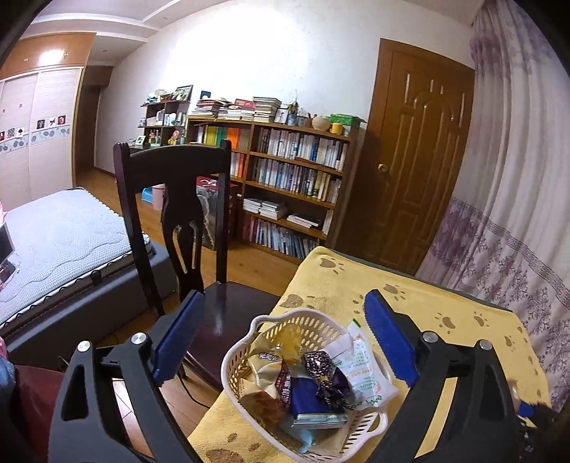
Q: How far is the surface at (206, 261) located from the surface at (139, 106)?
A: The segment joining the surface at (206, 261) and the surface at (139, 106) has a length of 2.93 m.
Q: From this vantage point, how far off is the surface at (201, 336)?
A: From where the picture was taken, the surface at (201, 336) is about 0.59 m away.
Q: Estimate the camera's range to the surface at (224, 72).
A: The image puts the surface at (224, 72) at a depth of 1.81 m.
